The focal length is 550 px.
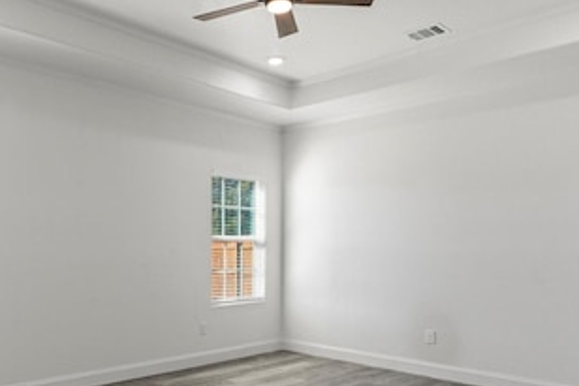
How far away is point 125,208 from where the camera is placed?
502 cm

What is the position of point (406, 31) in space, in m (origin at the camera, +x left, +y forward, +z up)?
(-0.90, 4.80, 1.27)

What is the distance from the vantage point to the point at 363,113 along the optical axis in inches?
245

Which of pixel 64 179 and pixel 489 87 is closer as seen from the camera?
pixel 64 179

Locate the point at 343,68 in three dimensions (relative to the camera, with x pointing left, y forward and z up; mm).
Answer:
(-477, 5677, 1178)

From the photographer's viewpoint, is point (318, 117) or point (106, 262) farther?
point (318, 117)

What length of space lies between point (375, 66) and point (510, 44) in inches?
47.5

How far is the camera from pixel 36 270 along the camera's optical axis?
4270 millimetres

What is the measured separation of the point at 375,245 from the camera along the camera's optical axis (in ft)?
19.7

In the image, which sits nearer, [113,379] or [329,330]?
[113,379]

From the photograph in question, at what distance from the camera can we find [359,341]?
600cm

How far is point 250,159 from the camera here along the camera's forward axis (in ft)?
21.1

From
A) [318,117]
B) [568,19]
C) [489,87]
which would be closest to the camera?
[568,19]

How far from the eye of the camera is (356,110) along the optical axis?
6.14 metres

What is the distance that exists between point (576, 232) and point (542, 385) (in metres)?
1.30

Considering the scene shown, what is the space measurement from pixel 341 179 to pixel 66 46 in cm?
334

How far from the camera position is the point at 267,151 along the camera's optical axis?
22.0 ft

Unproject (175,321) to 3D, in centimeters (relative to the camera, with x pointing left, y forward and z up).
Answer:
(116, 537, -130)

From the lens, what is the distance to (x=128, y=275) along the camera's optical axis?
498 cm

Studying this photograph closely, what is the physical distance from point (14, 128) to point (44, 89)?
0.45 metres

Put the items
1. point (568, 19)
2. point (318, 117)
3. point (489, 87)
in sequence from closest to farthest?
point (568, 19) → point (489, 87) → point (318, 117)

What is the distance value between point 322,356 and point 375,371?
807 millimetres

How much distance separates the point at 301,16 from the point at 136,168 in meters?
2.01
